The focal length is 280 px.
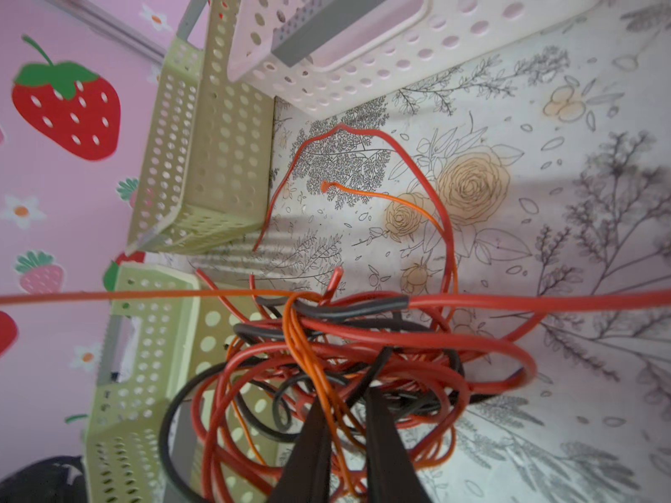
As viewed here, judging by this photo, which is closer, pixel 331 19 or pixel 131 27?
pixel 331 19

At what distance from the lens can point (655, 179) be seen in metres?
0.10

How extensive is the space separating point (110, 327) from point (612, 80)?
1.639ft

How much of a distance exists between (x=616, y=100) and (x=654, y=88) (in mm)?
11

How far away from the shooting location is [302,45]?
0.15 m

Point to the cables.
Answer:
[343,348]

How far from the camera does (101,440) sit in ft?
1.17

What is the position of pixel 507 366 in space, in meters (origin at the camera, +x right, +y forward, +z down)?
(0.076, 0.122, 0.047)

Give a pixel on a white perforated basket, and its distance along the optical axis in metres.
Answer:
(343, 75), 0.184 metres

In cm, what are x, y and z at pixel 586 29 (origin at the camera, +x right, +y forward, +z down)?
(11.4, 11.9, -9.4)

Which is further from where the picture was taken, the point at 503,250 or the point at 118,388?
the point at 118,388

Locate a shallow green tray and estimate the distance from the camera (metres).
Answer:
(146, 348), 0.393 metres

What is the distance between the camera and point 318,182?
9.66 inches

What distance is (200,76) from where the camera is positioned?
0.887 feet

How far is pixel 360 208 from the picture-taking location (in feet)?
0.67

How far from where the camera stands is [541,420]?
0.363 ft

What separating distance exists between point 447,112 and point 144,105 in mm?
797

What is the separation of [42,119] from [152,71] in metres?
0.25

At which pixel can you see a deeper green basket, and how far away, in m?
(220,153), 0.264 m

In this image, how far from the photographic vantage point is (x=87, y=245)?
0.65 m

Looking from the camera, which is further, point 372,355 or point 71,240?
point 71,240
